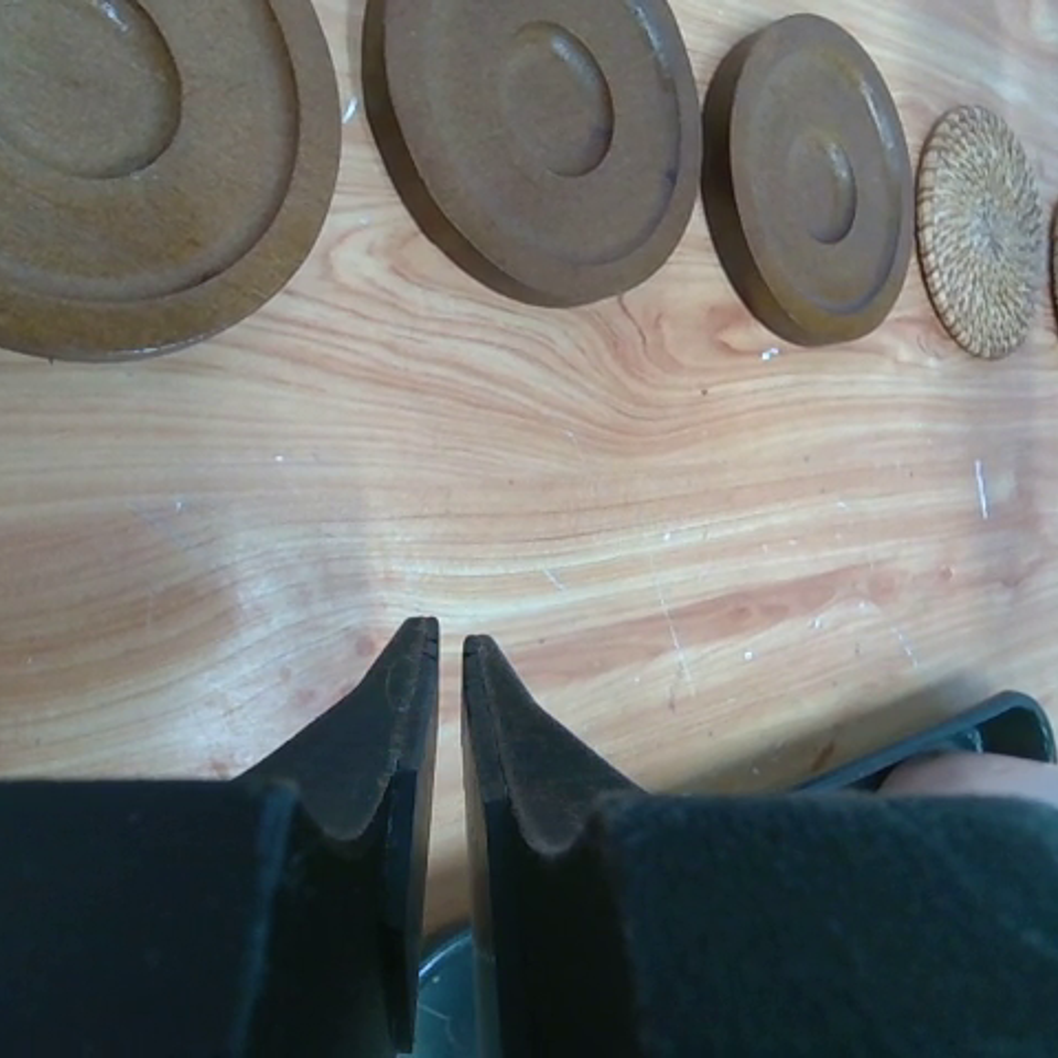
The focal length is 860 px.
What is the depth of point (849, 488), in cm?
32.0
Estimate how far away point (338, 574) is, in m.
0.20
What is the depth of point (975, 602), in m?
0.38
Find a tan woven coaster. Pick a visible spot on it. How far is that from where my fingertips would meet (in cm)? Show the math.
Where the fingertips would meet: pixel (445, 644), depth ≈ 14.9 cm
Tan woven coaster: pixel (977, 192), depth ≈ 36.4 cm
Forward = object depth - fingertip depth = 36.4 - 14.9 = 21.5 cm
Right of the fingertips ≈ 22.6 cm
Down from the fingertips ≈ -16.6 cm
Total distance = sqrt(forward^2 + right^2 + down^2) = sqrt(21.5^2 + 22.6^2 + (-16.6)^2) = 35.3 cm
